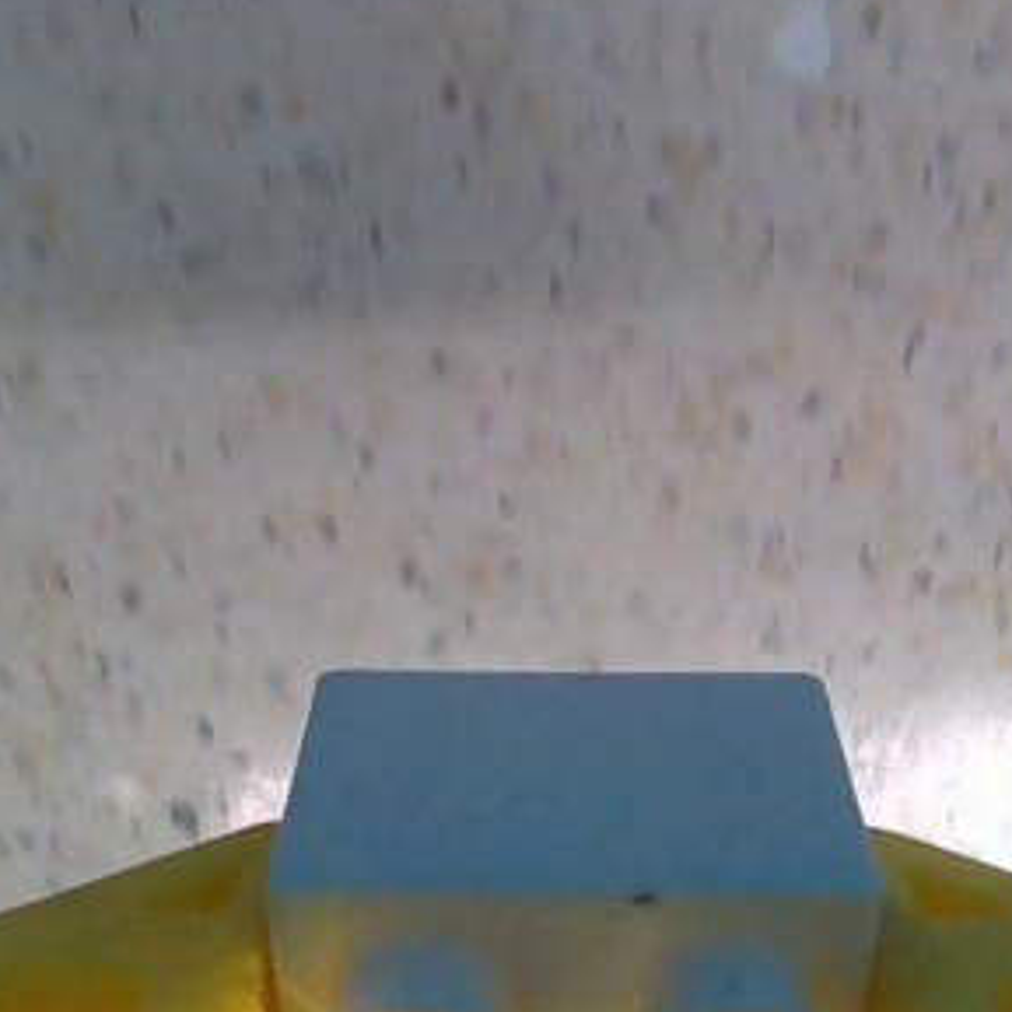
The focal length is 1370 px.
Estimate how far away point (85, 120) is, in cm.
14.8
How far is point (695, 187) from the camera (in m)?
0.155
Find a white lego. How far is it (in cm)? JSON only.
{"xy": [576, 901], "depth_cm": 7.2}
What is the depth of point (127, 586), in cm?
15.9
